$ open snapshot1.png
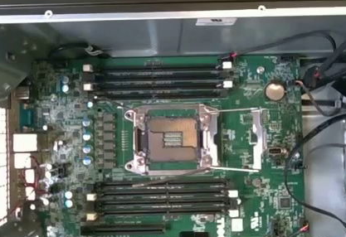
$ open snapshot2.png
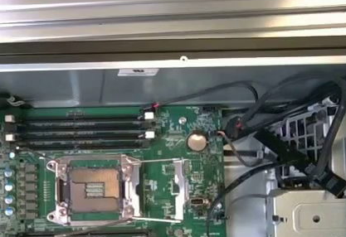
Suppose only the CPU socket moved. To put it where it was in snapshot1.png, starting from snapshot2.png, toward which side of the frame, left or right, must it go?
Right
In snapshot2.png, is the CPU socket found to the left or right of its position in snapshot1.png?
Left
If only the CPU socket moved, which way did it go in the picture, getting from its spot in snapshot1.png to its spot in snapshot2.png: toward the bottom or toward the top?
Toward the bottom
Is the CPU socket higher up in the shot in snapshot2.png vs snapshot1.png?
No
